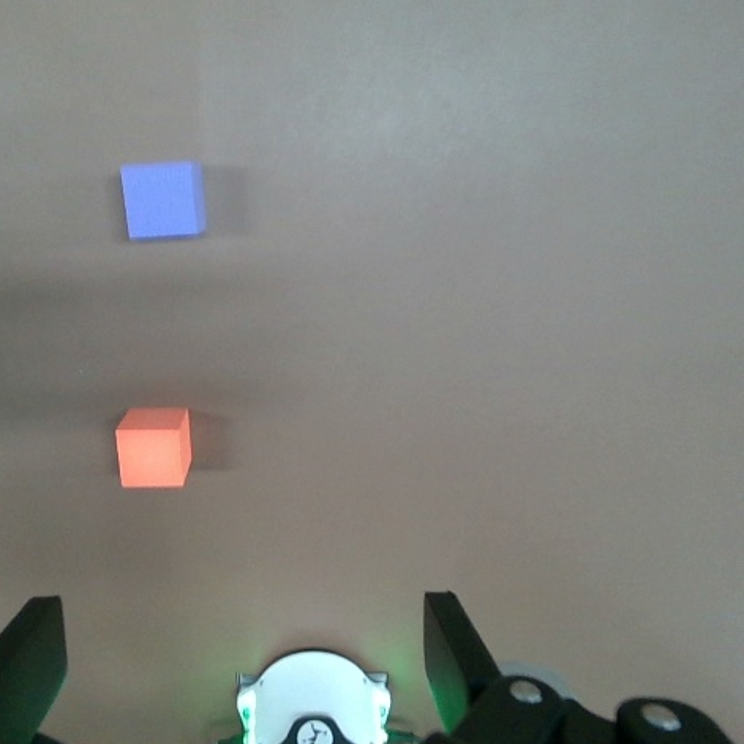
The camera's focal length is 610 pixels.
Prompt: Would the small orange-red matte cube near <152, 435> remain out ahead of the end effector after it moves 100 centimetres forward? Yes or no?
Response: no

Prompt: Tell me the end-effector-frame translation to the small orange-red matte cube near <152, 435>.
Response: 4.4 inches to the left / 1.6 inches down / 16.5 inches forward

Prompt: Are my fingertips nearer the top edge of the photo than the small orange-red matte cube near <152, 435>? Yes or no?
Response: no

